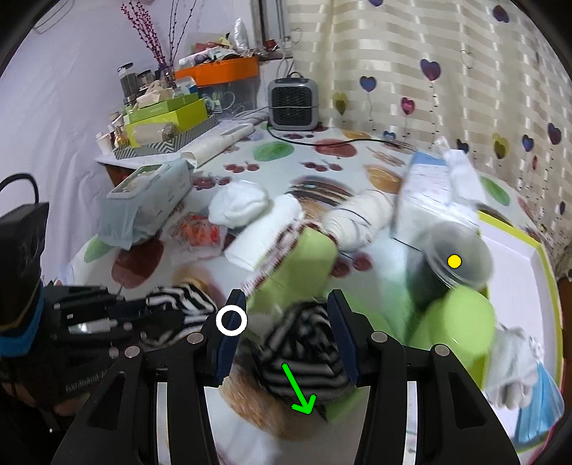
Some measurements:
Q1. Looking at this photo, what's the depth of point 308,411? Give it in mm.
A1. I'd estimate 120 millimetres.

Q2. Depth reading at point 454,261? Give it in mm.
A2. 129 millimetres from the camera.

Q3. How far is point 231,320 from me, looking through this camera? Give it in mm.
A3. It's about 92 millimetres away.

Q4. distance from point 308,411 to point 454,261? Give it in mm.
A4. That's roughly 153 millimetres.

